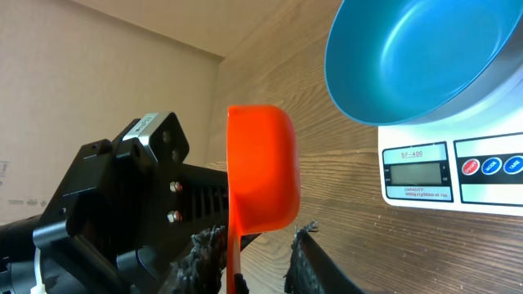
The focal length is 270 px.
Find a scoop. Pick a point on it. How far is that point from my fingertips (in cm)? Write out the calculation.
Where the fingertips would meet: pixel (258, 243), depth ≈ 9.5 cm
Scoop: pixel (262, 152), depth ≈ 10.3 cm
Forward = object depth − fingertip depth = 10.3 − 9.5 = 0.8 cm
Right of the fingertips ≈ 0.1 cm
Down from the fingertips ≈ -3.2 cm
Total distance = √(forward² + right² + down²) = √(0.8² + 0.1² + (-3.2)²) = 3.3 cm
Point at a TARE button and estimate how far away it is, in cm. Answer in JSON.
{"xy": [491, 167], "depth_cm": 21.3}
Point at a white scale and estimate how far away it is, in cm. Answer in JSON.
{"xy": [451, 158], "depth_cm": 23.8}
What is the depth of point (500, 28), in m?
0.21
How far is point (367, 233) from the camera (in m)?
0.33
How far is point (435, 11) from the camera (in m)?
0.25
